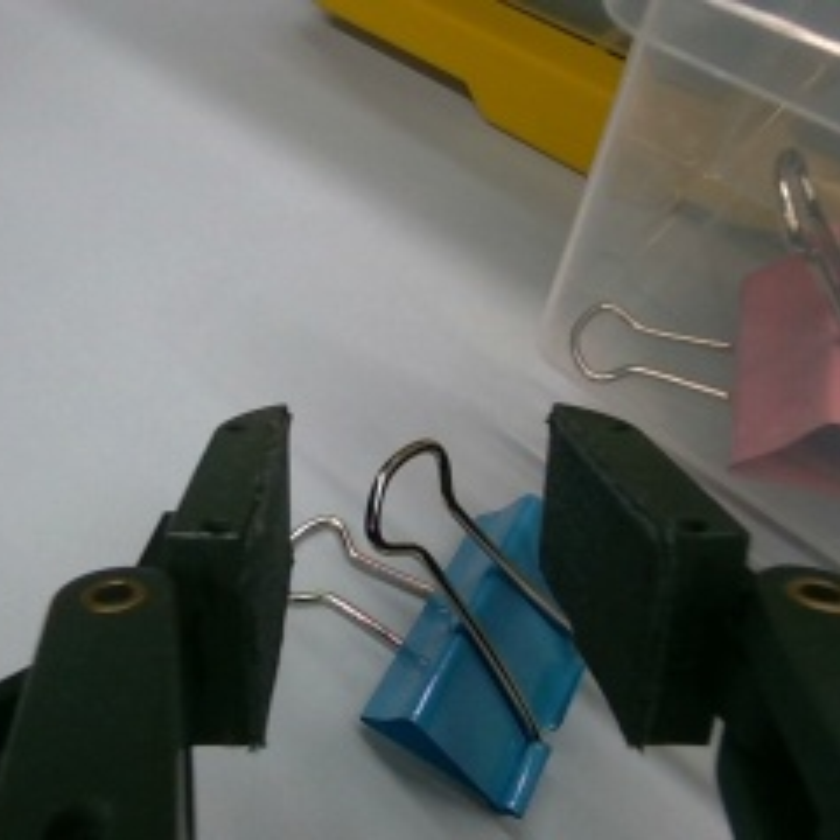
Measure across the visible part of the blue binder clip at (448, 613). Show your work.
Actual size ≈ 4.3 cm
Opposite edges: (373, 730), (524, 498)
Apparent size = √((524 − 373)² + (730 − 498)²) = 277 px
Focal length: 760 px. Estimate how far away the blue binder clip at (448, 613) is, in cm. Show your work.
Distance from the camera = focal length × actual size ÷ apparent size = 760 × 4.3 ÷ 277 = 11.8 cm
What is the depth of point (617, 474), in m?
0.079
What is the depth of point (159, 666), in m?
0.060
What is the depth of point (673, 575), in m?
0.068
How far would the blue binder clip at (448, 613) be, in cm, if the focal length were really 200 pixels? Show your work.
Distance from the camera = focal length × actual size ÷ apparent size = 200 × 4.3 ÷ 277 = 3.1 cm
